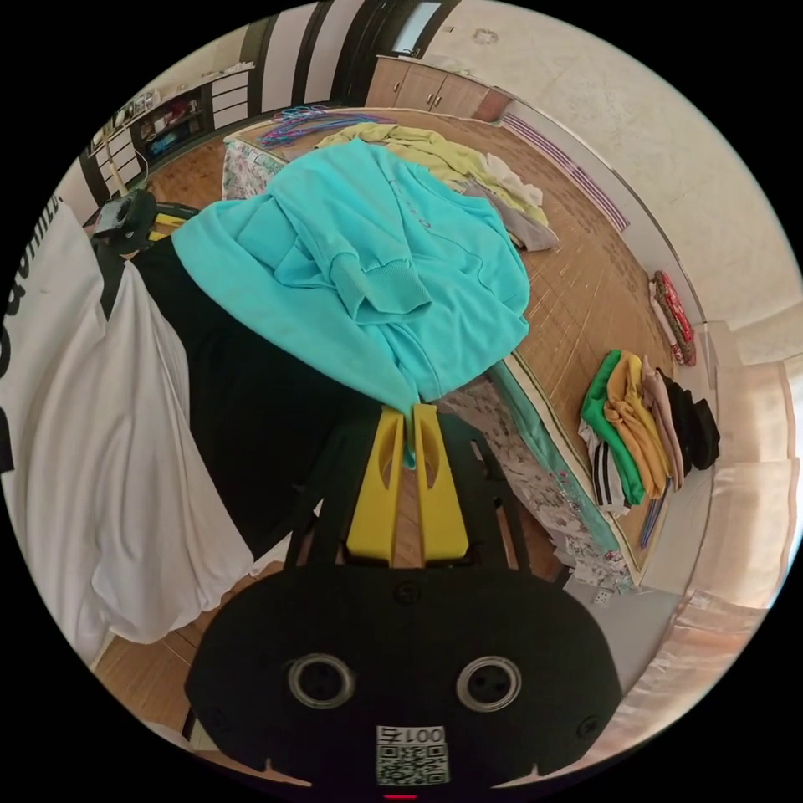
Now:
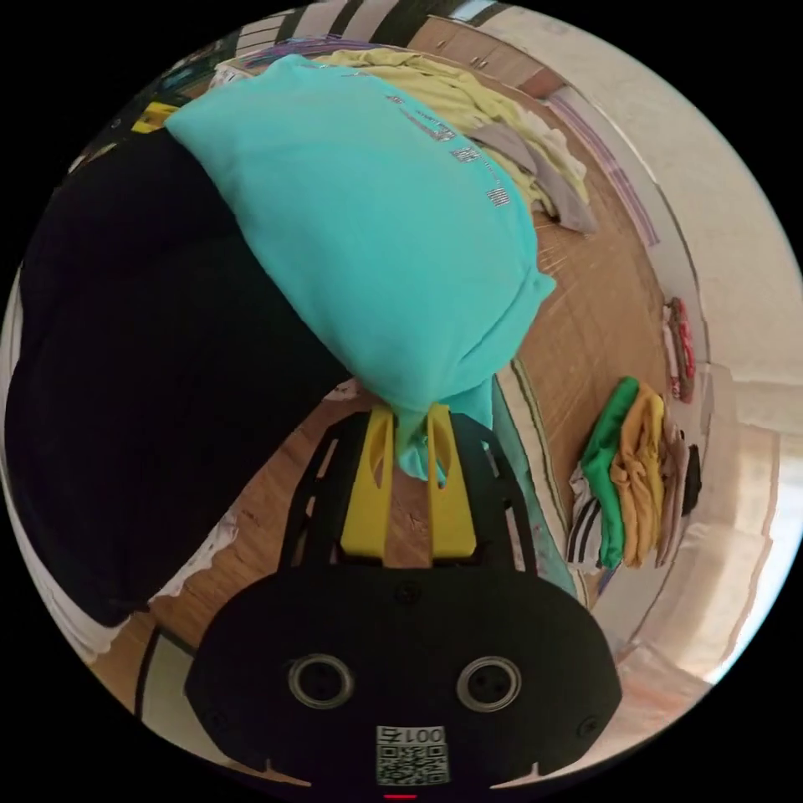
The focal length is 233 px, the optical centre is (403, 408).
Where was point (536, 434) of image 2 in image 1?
[538, 394]
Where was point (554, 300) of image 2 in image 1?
[531, 308]
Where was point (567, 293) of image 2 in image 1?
[542, 299]
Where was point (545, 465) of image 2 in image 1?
[553, 417]
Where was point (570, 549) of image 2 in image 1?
[598, 493]
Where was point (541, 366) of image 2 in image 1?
[531, 350]
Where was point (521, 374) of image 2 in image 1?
[518, 356]
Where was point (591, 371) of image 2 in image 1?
[574, 349]
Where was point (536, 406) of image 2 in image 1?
[533, 376]
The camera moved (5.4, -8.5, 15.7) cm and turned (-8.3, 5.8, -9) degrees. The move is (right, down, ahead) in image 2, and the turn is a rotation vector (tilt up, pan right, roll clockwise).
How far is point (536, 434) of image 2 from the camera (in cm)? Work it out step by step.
In image 1: (538, 394)
Lens distortion: too large to triangulate
Estimated depth ≈ 28.0 cm
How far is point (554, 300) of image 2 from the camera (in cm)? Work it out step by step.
In image 1: (531, 308)
Lens distortion: too large to triangulate
Estimated depth ≈ 28.7 cm
